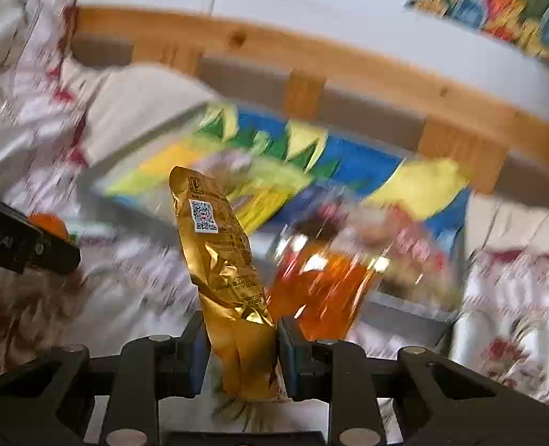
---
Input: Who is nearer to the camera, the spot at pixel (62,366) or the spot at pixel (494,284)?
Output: the spot at pixel (62,366)
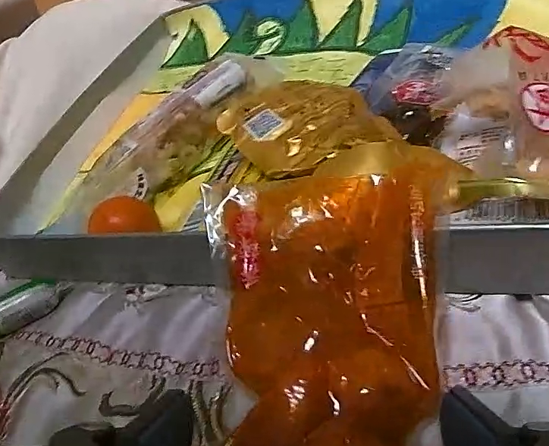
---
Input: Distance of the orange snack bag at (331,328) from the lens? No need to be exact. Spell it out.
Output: one hundred forty millimetres
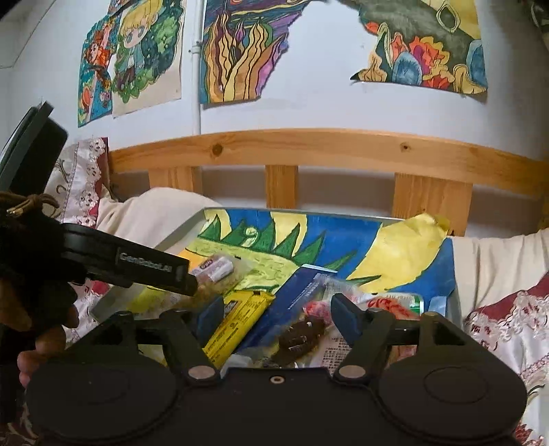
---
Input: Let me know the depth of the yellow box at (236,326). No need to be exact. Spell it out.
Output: two hundred six millimetres
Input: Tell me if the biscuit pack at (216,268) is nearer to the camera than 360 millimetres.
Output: yes
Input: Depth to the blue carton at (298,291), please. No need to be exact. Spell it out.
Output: two hundred fifty-one millimetres
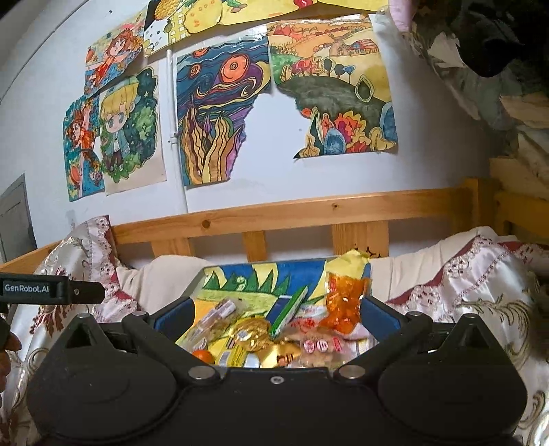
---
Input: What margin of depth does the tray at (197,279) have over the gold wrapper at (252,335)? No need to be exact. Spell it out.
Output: one hundred ninety millimetres
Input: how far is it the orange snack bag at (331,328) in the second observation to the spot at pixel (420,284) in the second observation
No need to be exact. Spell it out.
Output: twenty-five millimetres
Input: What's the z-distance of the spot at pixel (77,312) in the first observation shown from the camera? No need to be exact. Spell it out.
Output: two hundred forty-one millimetres
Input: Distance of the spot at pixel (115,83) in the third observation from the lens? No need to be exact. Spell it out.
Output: four hundred ninety-one millimetres
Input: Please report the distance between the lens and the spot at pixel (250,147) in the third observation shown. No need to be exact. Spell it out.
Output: three hundred seventy-one millimetres
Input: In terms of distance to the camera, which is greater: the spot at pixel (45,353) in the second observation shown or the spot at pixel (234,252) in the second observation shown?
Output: the spot at pixel (45,353) in the second observation shown
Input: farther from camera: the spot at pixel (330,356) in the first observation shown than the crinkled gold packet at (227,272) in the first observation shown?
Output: no
